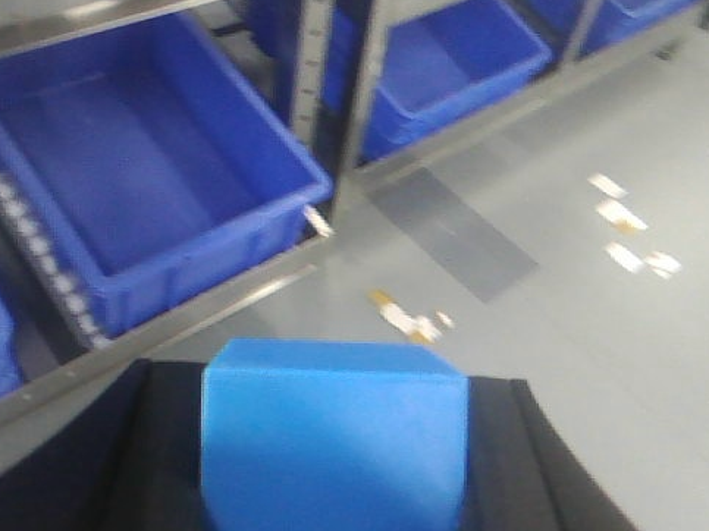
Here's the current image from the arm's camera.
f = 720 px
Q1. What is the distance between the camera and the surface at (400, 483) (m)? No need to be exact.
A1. approximately 0.10 m

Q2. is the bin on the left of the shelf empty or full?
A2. It looks empty.

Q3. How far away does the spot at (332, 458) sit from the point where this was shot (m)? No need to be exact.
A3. approximately 0.10 m

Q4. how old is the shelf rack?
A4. Can't tell from the photo.

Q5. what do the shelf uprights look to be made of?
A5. They look like metal, probably steel.

